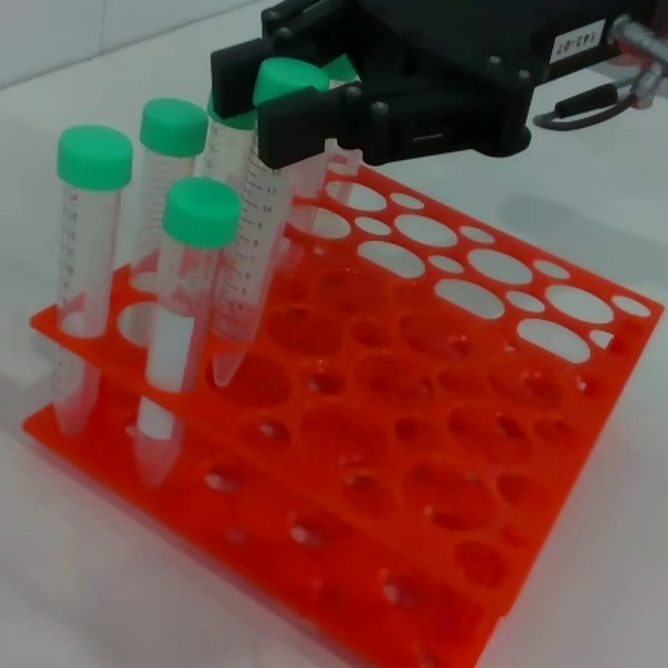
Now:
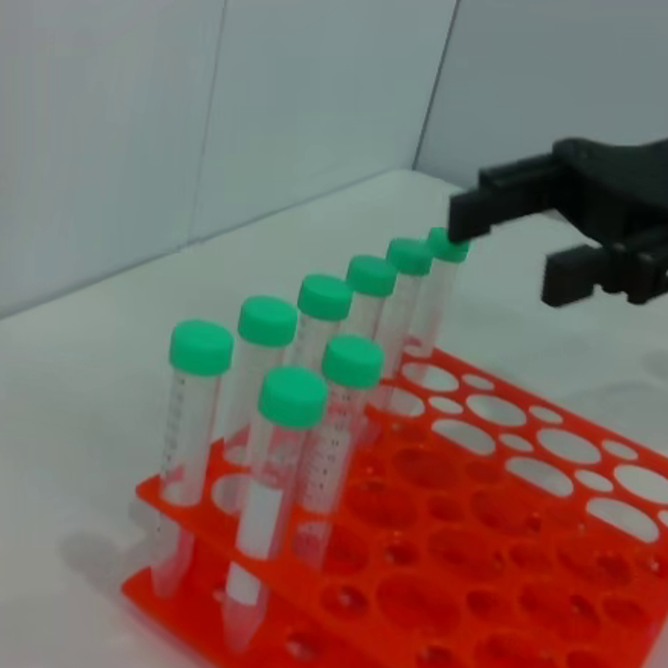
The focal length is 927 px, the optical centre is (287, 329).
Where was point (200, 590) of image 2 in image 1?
[110, 426]
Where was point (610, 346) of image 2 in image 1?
[546, 166]
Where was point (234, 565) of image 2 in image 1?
[144, 399]
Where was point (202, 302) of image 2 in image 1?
[111, 118]
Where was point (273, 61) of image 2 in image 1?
out of view
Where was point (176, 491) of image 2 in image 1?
[77, 322]
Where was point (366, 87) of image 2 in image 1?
out of view
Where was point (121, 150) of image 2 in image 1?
out of view
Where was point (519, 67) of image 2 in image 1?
out of view
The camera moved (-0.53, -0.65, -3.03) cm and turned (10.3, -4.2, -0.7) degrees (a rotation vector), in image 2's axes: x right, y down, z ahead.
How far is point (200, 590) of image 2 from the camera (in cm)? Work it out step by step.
In image 1: (110, 426)
Lens distortion: small
Without the rotation = (110, 426) rotated by (-10.3, 4.2, 0.7) degrees = (173, 596)
Parallax in x = 173 - 200 = -27 px
Pixels from centre = 173 - 287 = -114 px
Depth = (focal length * move right - pixels from centre * move ahead) / parallax = (927 * (-0.53) - (-114) * (-3.03)) / (-27) = (-491.31 - 345.42) / (-27) = -836.73 / (-27) = 31.0 cm
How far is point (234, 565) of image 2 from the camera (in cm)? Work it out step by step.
In image 1: (144, 399)
Lens distortion: small
Without the rotation = (144, 399) rotated by (-10.3, 4.2, 0.7) degrees = (208, 568)
Parallax in x = 208 - 234 = -26 px
Pixels from centre = 208 - 287 = -79 px
Depth = (focal length * move right - pixels from centre * move ahead) / parallax = (927 * (-0.53) - (-79) * (-3.03)) / (-26) = (-491.31 - 239.37) / (-26) = -730.68 / (-26) = 28.1 cm
